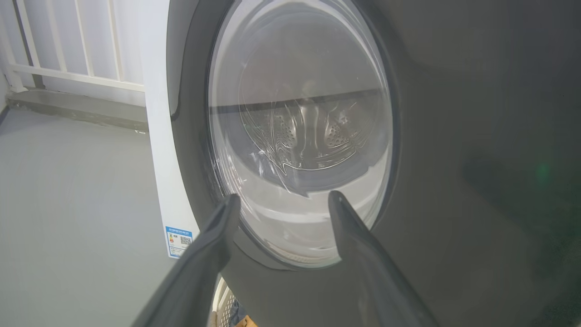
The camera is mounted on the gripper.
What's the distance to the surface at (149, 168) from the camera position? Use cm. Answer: 99.4 centimeters
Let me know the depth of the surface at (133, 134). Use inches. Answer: 50.2 inches
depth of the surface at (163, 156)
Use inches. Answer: 17.7 inches
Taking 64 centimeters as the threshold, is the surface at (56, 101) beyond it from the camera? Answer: Yes
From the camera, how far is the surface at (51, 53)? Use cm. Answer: 113.9 centimeters
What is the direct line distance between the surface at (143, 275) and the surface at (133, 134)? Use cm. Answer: 102.3 centimeters
